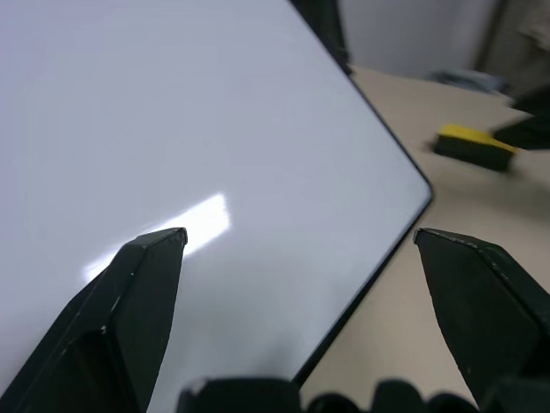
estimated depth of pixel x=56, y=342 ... 57 mm.
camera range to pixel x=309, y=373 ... 149 mm.
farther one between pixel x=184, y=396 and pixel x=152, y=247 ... Pixel x=152, y=247.
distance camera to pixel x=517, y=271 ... 68 mm.
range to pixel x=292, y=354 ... 152 mm.
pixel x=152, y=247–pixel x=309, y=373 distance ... 105 mm.
